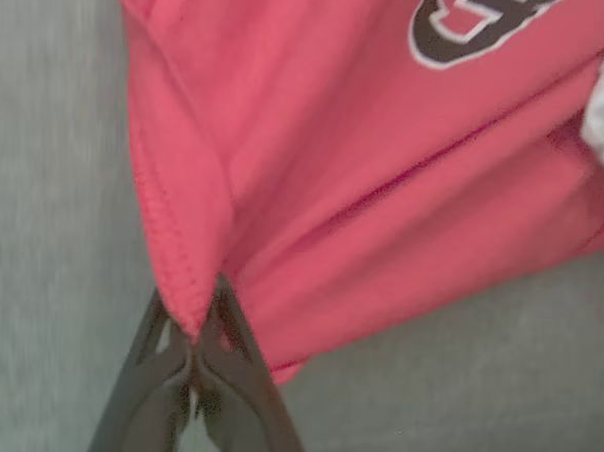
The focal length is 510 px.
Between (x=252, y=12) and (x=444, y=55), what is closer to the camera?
(x=252, y=12)

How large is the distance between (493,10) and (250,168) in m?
0.10

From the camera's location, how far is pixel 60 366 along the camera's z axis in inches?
4.43

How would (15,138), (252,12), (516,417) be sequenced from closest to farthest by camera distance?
(15,138)
(252,12)
(516,417)

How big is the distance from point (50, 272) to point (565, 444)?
0.18 m

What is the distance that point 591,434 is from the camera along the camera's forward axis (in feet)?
0.66

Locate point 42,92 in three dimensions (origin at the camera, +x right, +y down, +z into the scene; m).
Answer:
(-0.064, -0.034, 0.117)

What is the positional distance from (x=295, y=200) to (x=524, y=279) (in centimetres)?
9.4

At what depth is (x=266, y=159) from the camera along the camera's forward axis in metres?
0.12

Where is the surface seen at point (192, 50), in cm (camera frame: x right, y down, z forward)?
(-2.8, -4.5, 12.8)

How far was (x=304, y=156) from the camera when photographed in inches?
5.30

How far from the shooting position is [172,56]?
0.412 feet

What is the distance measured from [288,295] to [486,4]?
107mm

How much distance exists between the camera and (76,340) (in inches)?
4.52

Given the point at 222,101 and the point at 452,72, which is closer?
the point at 222,101

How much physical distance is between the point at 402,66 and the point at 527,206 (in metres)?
0.06

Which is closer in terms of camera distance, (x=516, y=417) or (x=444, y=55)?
(x=444, y=55)

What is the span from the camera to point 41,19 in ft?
0.39

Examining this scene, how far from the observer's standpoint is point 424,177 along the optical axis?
14.7 cm

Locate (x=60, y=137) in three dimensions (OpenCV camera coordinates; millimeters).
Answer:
(-59, -22, 117)

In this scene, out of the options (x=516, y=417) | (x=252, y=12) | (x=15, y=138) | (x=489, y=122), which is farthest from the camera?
(x=516, y=417)

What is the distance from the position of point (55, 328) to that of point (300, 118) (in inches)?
3.11

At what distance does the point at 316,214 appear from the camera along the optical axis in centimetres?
13.5
